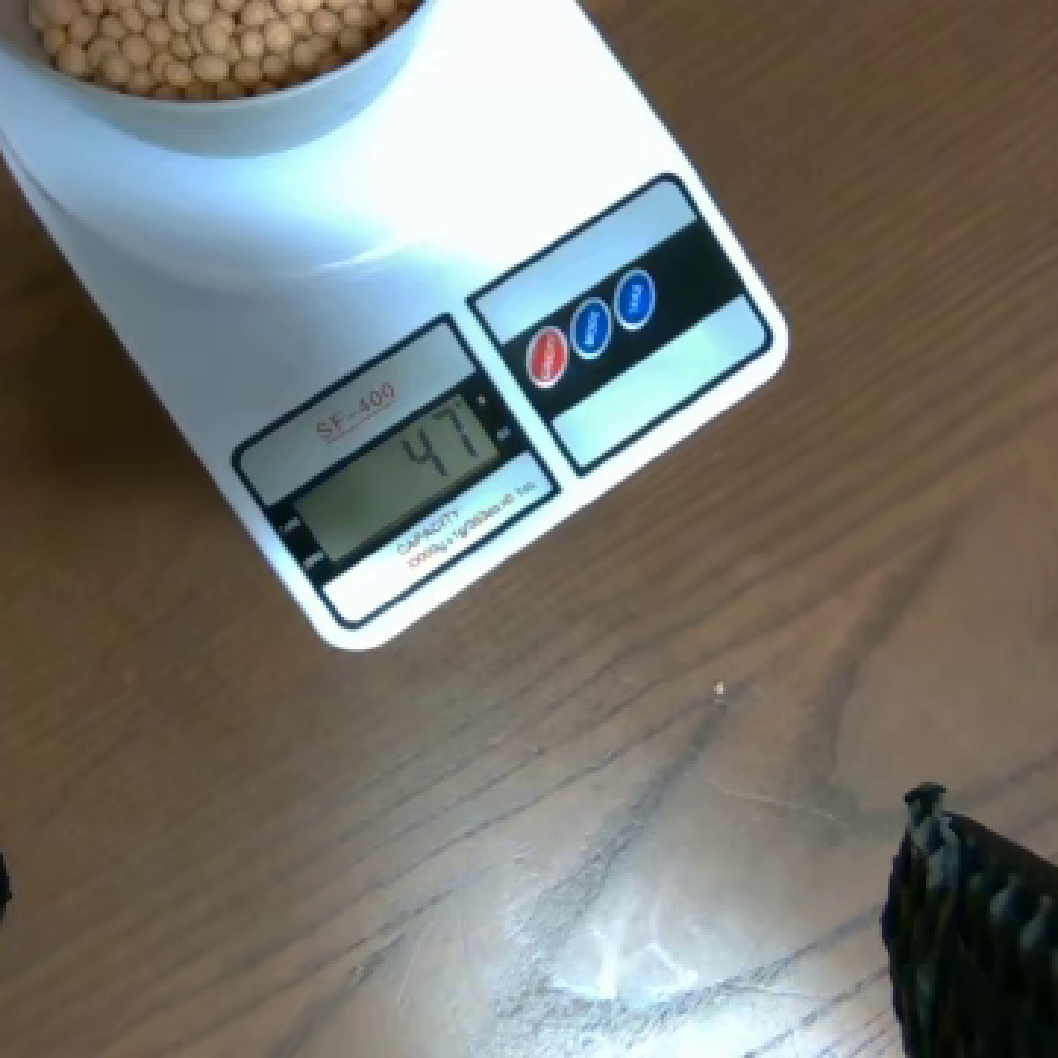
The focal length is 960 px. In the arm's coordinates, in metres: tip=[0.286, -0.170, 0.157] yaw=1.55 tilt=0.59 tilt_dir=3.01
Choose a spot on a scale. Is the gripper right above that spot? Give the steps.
Scale: pixel (648, 324)
Spot straight below the gripper: (399, 732)
Gap right in the picture ≈ 0.064 m
Gap up in the picture ≈ 0.109 m
Picture right, in the arm's axes = (cos(yaw), sin(yaw)) = (cos(1.55), sin(1.55)) = (0.021, 1.000)
Picture up, in the arm's axes = (-sin(yaw), cos(yaw)) = (-1.000, 0.021)
Move = gap right · picture right + gap up · picture up = 0.064 · (0.021, 1.000) + 0.109 · (-1.000, 0.021) = (-0.108, 0.066) m
Target = tip + move = (0.286, -0.170) + (-0.108, 0.066) = (0.178, -0.104) m
Distance to move = √((-0.108)² + 0.066²) = 0.127 m
Lined up (within 0.02 m)? 0.127 ≥ 0.02, so no
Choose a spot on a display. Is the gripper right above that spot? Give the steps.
Display: pixel (404, 483)
Spot straight below the gripper: (399, 732)
Gap right in the picture ≈ 0.000 m
Gap up in the picture ≈ 0.065 m
Picture right, in the arm's axes = (cos(yaw), sin(yaw)) = (cos(1.55), sin(1.55)) = (0.021, 1.000)
Picture up, in the arm's axes = (-sin(yaw), cos(yaw)) = (-1.000, 0.021)
Move = gap right · picture right + gap up · picture up = 0.000 · (0.021, 1.000) + 0.065 · (-1.000, 0.021) = (-0.065, 0.001) m
Target = tip + move = (0.286, -0.170) + (-0.065, 0.001) = (0.221, -0.169) m
Distance to move = √((-0.065)² + 0.001²) = 0.065 m
Lined up (within 0.02 m)? 0.065 ≥ 0.02, so no
